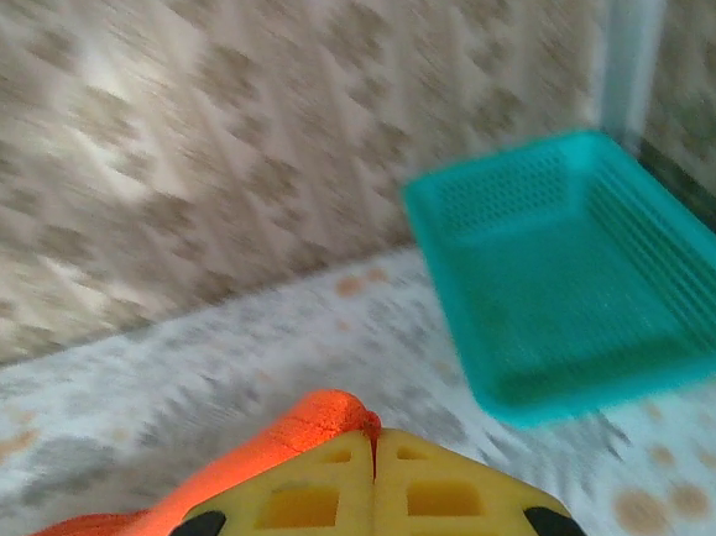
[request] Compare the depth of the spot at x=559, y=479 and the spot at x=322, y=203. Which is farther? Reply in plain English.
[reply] The spot at x=322, y=203 is farther.
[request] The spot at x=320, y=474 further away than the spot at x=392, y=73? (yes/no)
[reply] No
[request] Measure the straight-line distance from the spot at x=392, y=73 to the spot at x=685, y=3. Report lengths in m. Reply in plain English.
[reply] About 0.29m apart.
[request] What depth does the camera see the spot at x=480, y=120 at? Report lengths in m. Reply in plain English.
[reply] The depth is 0.58m.
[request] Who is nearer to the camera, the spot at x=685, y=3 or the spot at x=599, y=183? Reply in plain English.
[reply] The spot at x=685, y=3, it seems.
